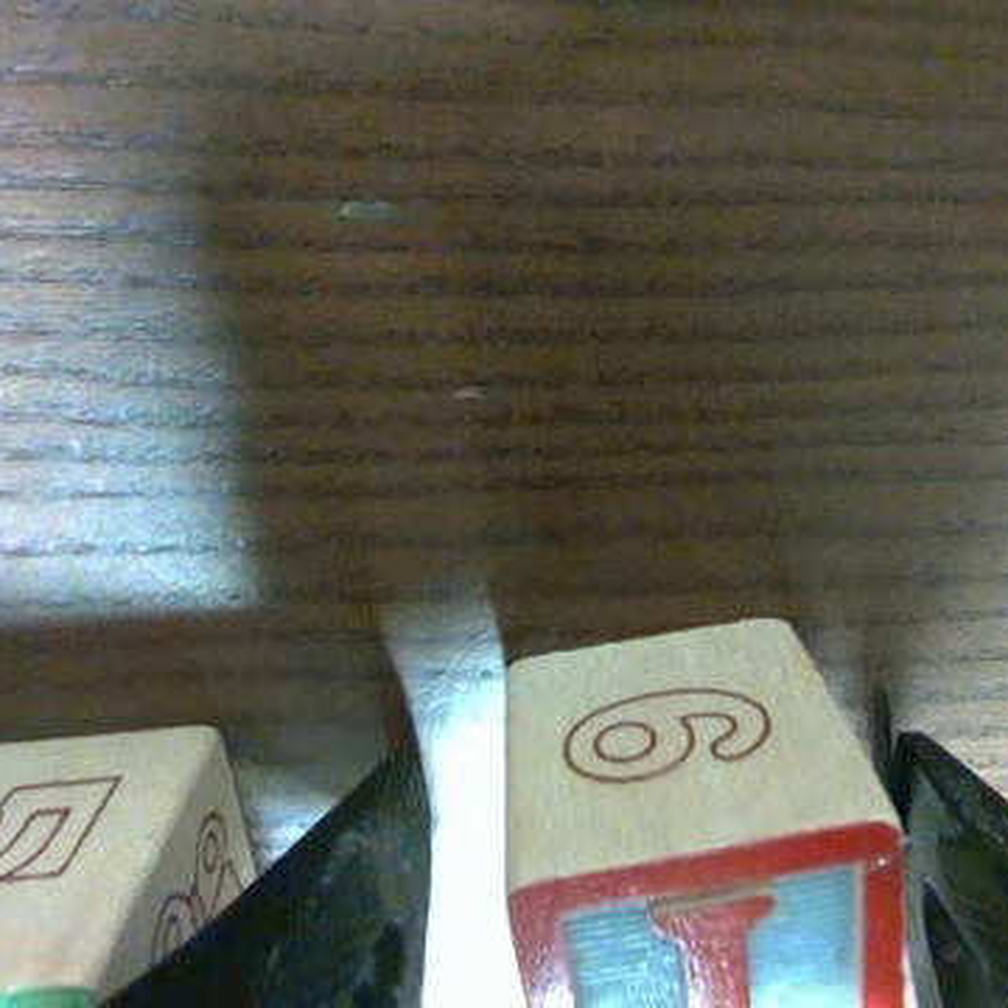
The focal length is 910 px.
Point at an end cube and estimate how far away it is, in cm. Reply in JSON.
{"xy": [687, 743], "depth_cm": 7.9}
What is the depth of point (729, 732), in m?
0.079
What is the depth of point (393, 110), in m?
0.072
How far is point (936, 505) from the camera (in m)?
0.091
